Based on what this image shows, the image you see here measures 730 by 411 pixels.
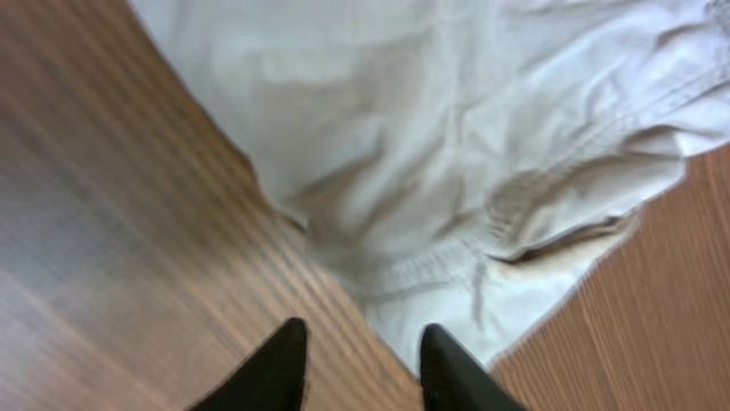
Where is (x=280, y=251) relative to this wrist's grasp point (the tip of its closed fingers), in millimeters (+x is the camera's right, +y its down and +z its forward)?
(-39, -13, 75)

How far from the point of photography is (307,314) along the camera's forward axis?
0.183 m

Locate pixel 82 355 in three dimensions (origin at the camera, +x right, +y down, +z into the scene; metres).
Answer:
(-0.120, 0.063, 0.155)

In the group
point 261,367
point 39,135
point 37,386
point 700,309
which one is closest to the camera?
point 261,367

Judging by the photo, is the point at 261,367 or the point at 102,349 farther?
the point at 102,349

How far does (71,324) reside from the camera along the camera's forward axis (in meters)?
0.151

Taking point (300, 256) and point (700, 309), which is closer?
point (300, 256)

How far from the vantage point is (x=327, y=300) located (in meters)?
0.185

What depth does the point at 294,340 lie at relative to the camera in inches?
3.22

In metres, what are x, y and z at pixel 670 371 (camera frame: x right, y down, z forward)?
(0.247, 0.134, 0.298)

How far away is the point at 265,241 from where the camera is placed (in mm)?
167

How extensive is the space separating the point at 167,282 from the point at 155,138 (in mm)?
61

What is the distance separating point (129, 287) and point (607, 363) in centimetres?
31.1

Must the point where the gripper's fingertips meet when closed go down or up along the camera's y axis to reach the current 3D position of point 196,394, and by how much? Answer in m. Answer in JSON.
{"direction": "down", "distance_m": 0.056}

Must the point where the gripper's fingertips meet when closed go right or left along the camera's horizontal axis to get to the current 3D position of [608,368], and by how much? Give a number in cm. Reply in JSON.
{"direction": "right", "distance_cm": 18.0}

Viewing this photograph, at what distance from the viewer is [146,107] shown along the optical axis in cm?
14.0

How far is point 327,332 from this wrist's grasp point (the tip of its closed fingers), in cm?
10.1

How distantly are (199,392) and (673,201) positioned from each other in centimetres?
30.9

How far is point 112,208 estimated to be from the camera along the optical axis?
145 millimetres

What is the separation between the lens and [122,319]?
0.513 feet

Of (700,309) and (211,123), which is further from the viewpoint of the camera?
(700,309)

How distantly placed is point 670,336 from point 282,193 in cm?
31.8

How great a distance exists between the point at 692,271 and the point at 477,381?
306 millimetres

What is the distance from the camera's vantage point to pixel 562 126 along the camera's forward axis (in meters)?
0.166

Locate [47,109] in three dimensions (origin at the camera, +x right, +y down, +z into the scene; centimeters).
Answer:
(-11.4, -3.5, 13.0)

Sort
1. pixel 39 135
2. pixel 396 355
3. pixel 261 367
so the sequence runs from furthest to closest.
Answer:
1. pixel 396 355
2. pixel 39 135
3. pixel 261 367

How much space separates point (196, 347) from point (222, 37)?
135 mm
